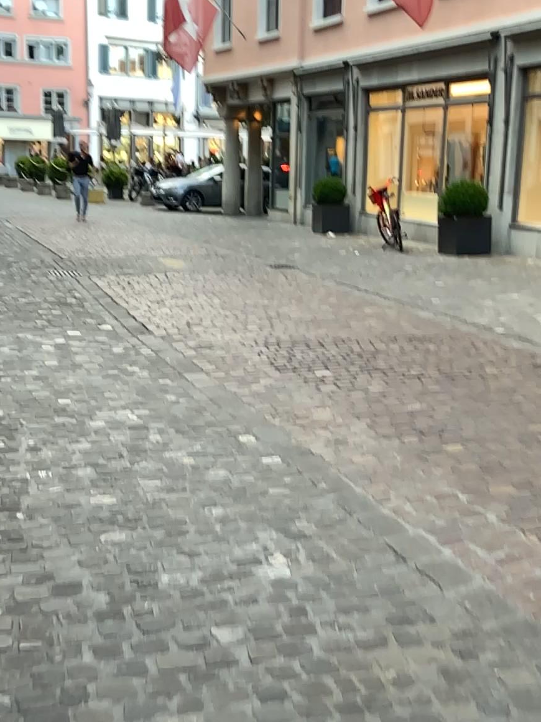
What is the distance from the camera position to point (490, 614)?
293 centimetres

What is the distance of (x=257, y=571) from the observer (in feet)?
10.7

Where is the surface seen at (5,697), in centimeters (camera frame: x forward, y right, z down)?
(241, -63, 81)

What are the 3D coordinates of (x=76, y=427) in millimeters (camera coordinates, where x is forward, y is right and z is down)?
(4912, -952, 325)

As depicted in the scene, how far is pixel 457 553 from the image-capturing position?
3.41 meters

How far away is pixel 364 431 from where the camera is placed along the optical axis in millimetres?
4911

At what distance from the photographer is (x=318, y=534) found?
3.61 meters

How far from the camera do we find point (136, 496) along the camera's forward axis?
13.0 ft

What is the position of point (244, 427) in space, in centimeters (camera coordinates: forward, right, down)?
(497, -13, 33)

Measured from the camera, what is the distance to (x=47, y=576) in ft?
10.3

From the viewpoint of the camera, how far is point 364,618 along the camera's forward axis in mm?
2904

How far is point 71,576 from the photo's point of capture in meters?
3.15
